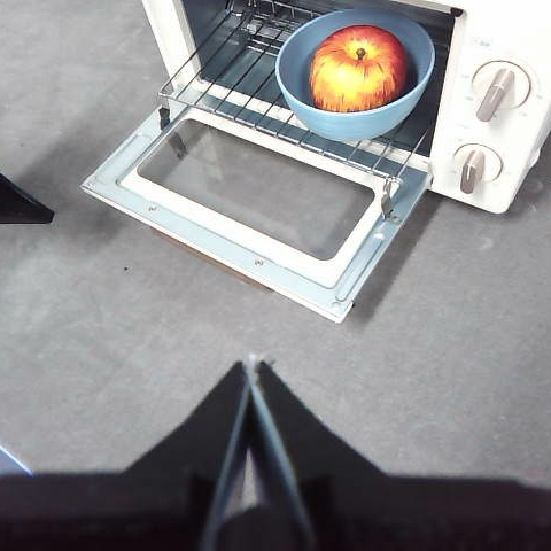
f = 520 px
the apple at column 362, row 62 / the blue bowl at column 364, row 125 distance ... 5 cm
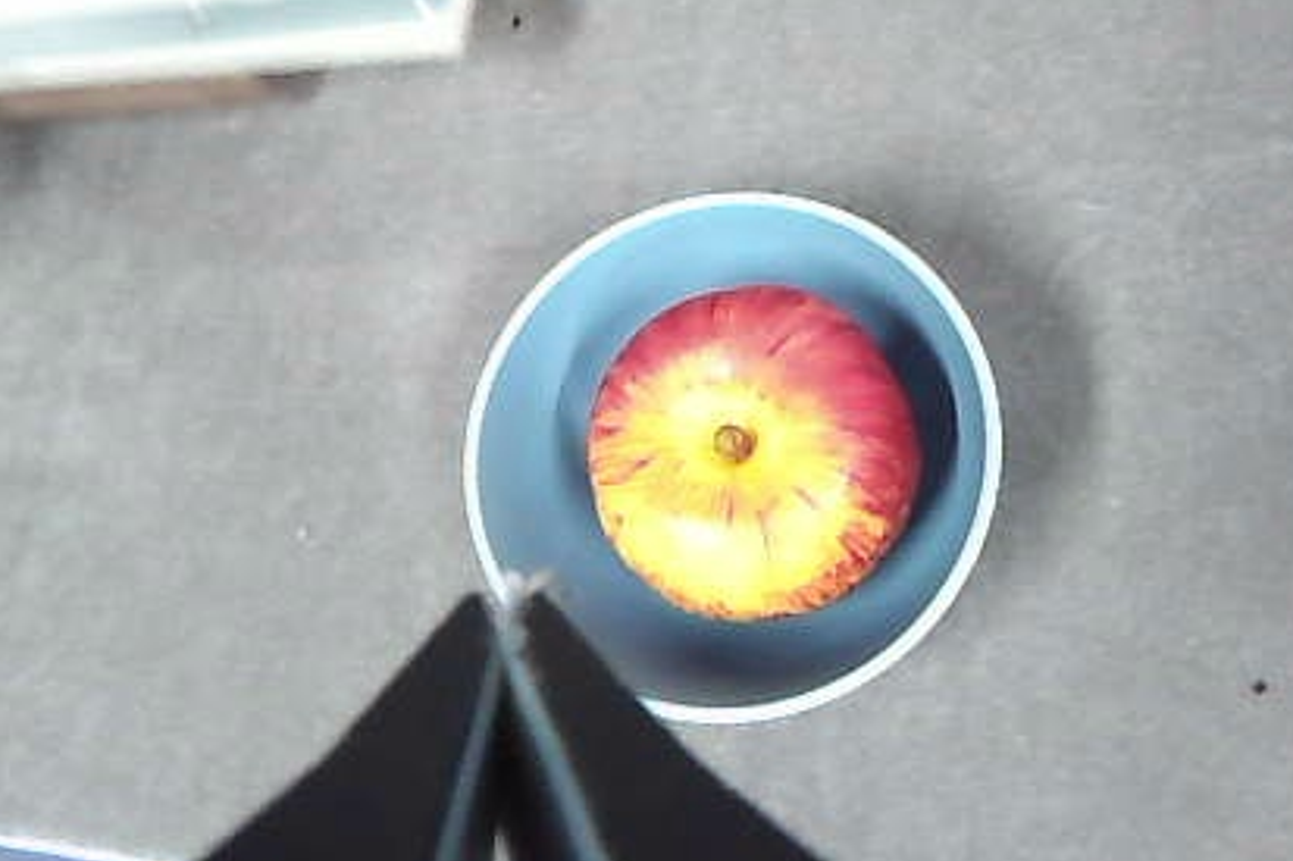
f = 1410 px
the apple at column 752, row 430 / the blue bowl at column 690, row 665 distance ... 6 cm
